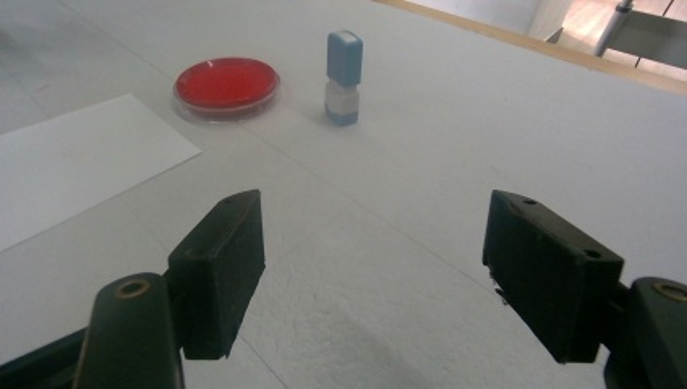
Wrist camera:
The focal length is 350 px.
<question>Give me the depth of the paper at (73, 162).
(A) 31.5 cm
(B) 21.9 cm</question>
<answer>B</answer>
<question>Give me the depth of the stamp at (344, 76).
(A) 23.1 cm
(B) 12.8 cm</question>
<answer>A</answer>
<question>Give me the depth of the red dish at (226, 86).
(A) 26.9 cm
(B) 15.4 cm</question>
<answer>A</answer>
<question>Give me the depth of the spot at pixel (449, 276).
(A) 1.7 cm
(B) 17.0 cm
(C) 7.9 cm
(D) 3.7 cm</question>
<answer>B</answer>
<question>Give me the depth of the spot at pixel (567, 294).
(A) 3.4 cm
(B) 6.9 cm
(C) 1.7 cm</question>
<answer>B</answer>
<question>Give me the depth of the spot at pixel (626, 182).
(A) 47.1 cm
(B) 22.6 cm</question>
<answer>B</answer>
